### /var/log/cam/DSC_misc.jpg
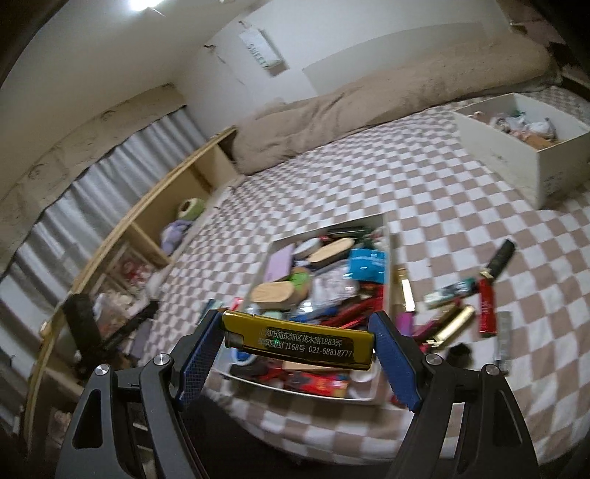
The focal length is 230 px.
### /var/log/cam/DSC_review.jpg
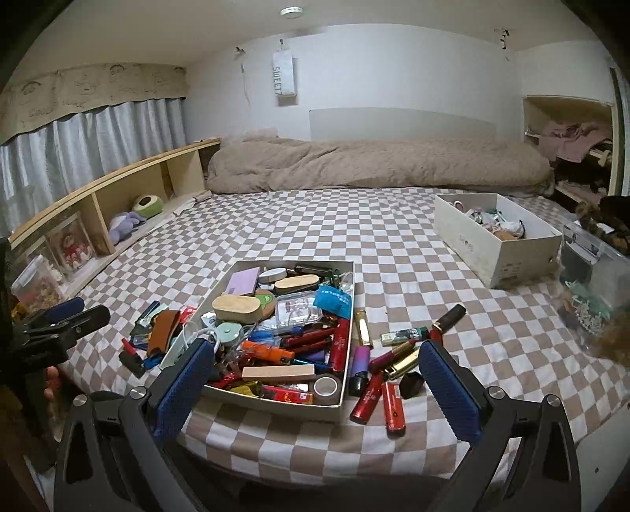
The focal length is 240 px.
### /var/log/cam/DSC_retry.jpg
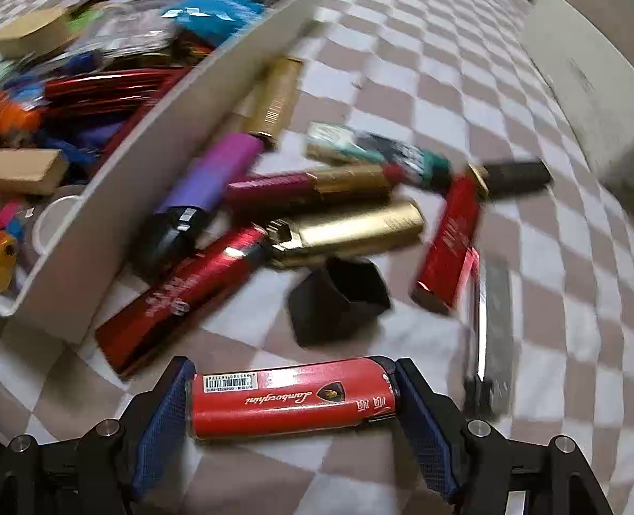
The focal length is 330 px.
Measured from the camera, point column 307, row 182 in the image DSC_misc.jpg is 78.7 cm away.
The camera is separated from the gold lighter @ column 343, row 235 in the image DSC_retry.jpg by 13.8 cm.
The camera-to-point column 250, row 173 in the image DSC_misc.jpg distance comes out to 120.7 cm.
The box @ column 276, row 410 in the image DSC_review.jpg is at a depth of 26.2 cm.
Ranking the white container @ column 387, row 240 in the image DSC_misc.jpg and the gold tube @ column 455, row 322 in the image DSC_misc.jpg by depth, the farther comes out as the white container.
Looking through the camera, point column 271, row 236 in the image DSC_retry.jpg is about 13.3 cm away.
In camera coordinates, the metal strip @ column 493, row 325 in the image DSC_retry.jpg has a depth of 13.0 cm.
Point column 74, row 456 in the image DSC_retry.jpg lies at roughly 5.6 cm from the camera.
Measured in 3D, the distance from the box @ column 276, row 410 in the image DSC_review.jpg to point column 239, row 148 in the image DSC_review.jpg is 126.0 cm.
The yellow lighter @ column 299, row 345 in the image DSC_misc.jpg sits 10.0 cm from the camera.
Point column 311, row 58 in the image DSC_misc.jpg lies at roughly 92.1 cm from the camera.
